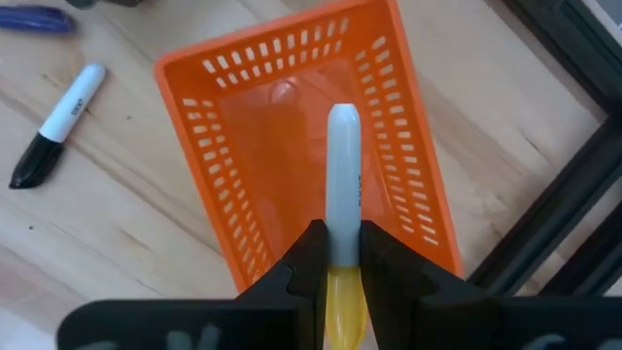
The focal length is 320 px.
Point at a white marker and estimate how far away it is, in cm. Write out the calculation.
Pixel: (344, 121)
Edge pixels: (343, 104), (343, 265)
Span in pixels = 265 − 104 = 161 px
Real span ≈ 5.1 cm
Distance from the camera = focal length × real span / span in pixels = 320 × 5.1 / 161 = 10.1 cm
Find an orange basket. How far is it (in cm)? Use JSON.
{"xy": [254, 84], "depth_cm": 18.8}
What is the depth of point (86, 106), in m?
0.19
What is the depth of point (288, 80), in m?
0.19
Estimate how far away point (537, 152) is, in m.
0.22
